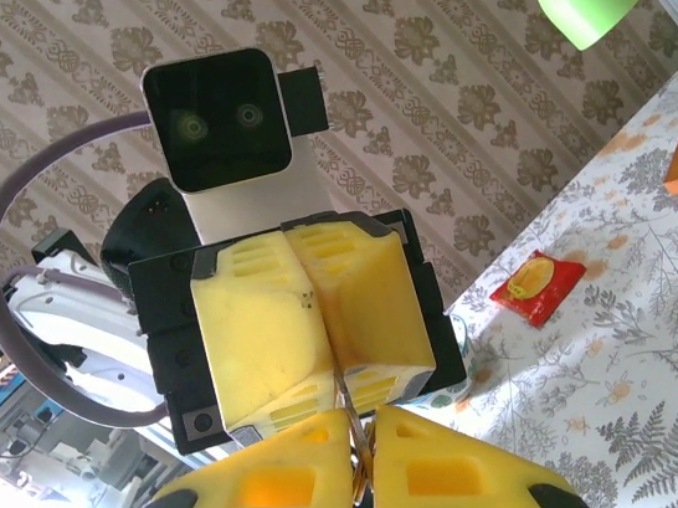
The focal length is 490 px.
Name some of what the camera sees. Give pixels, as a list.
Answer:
- key (353, 437)

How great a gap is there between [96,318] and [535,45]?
68.2 cm

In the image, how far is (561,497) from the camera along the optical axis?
0.060 metres

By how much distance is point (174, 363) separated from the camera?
15.9 cm

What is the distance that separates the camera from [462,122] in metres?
0.722

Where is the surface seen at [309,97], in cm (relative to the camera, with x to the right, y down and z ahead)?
(-1.0, -5.4, 16.9)

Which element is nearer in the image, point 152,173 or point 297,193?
point 297,193

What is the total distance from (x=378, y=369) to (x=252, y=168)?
9.4cm

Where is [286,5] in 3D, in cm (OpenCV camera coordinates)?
(-7.4, -34.6, 67.0)

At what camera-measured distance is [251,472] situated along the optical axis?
0.071m

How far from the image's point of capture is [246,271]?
0.111 meters

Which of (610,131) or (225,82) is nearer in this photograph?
(225,82)

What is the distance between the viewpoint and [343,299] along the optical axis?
0.090 metres

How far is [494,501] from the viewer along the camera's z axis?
0.060 metres

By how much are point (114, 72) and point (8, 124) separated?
168 millimetres

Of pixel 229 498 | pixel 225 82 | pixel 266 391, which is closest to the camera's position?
pixel 229 498

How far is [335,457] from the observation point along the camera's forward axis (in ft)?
0.234

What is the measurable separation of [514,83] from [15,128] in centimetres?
72.3
